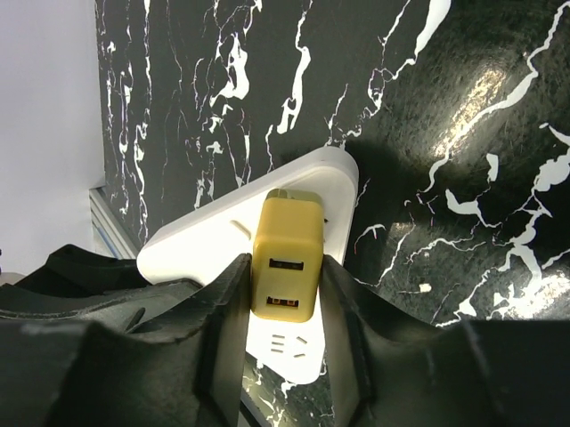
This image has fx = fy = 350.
With the origin at the socket and x increasing to the right in the image, is the yellow plug's x coordinate positive or negative? Positive
A robot reported the socket as the less distant object compared with the yellow plug. Was that report accurate? No
Viewing this photo upside down, on which side of the yellow plug does the socket appear: left or right? Right
